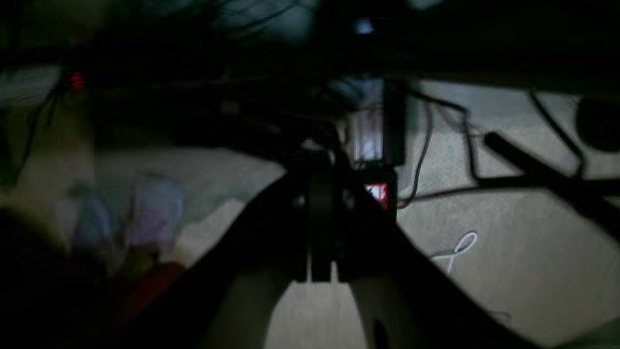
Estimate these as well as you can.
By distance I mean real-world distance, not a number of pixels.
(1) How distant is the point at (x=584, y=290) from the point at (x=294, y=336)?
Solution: 31.3 centimeters.
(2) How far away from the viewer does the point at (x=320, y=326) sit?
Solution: 30.7 centimeters.
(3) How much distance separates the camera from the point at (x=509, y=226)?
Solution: 29.2 centimeters.
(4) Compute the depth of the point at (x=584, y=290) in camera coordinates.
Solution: 31.5 centimeters.
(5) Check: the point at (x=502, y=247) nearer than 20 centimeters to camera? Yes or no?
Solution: No.
